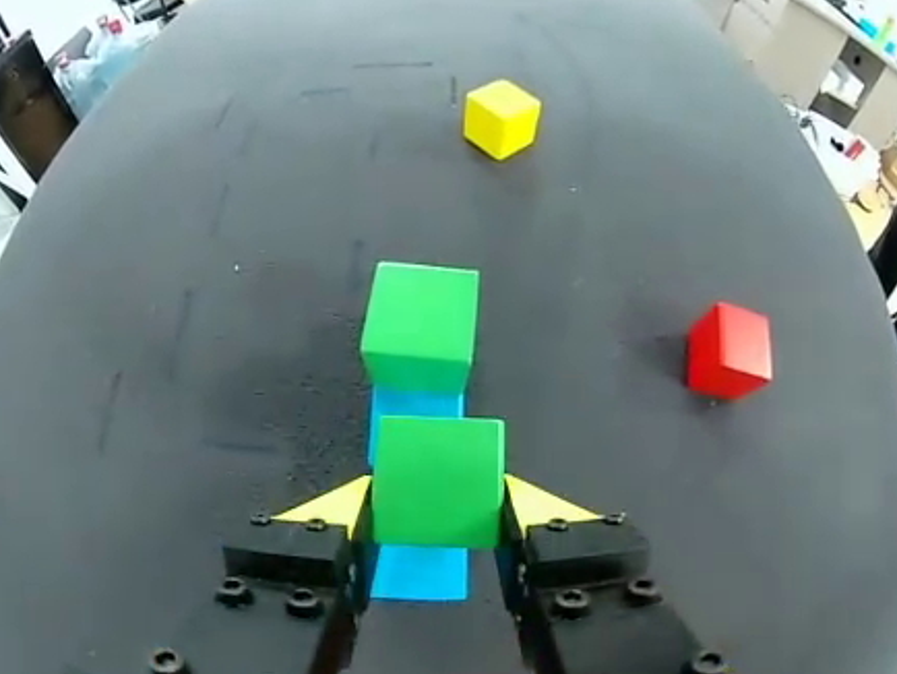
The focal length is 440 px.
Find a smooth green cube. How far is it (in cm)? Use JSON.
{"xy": [439, 476], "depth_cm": 9.1}
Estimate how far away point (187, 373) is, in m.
0.173
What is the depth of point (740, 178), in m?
0.239
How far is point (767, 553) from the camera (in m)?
0.134
